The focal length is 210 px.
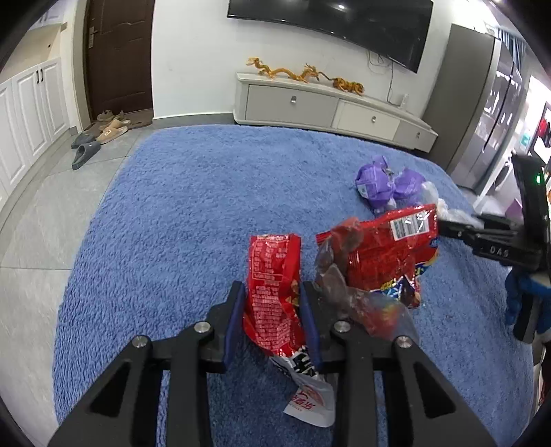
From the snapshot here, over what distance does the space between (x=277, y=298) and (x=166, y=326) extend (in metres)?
0.071

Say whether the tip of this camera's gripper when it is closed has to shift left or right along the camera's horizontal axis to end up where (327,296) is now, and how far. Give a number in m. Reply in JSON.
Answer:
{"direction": "right", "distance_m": 0.030}

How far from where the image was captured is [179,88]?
1111 mm

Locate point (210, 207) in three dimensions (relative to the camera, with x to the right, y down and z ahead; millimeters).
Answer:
(-54, -20, 176)

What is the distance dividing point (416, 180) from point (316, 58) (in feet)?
4.851

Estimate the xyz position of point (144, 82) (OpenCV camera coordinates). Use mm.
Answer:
(-1207, -1395, 1338)

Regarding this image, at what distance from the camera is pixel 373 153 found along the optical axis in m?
0.304

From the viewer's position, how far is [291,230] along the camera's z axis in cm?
17.1

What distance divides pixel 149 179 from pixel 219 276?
0.454 feet

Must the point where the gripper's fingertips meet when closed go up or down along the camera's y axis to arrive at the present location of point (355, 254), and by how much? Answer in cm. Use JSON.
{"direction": "up", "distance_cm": 2.1}

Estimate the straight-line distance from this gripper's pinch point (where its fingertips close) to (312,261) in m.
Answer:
0.040

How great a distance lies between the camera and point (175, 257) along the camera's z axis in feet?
0.461

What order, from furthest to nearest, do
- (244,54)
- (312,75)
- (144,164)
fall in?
(312,75)
(244,54)
(144,164)

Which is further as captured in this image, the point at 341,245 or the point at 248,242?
the point at 248,242

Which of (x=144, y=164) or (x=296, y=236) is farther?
(x=144, y=164)

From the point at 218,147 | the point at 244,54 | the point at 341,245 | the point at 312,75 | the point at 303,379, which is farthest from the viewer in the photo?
the point at 312,75

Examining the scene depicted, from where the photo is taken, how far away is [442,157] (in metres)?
1.489

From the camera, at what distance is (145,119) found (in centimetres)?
139.8

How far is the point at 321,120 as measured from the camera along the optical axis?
125.5 cm

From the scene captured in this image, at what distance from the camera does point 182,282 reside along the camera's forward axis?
0.425 ft

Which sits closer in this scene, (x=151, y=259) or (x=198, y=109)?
(x=151, y=259)

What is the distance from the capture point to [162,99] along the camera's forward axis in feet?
3.724

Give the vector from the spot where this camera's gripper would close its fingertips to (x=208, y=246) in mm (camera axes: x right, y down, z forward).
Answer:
(-47, -23, 20)

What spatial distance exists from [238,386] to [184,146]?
0.856 feet

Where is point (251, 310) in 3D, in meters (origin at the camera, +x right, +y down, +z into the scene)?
(-0.012, 0.043, 0.108)

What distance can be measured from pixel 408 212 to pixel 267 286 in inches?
3.66

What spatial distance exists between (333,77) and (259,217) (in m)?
1.624
